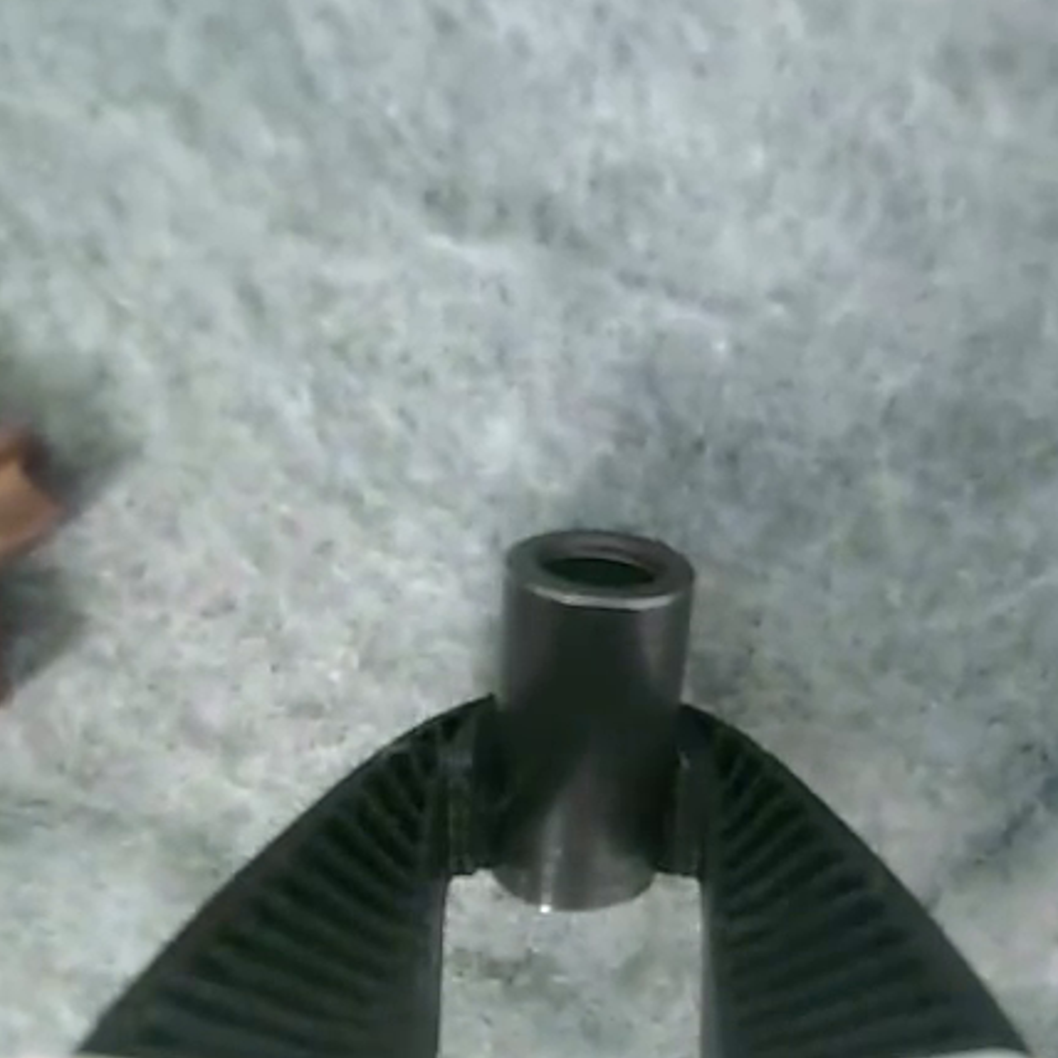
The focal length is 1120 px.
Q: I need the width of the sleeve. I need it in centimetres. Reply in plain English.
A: roughly 1.7 centimetres
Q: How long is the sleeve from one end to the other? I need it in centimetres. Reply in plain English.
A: About 3.7 centimetres.
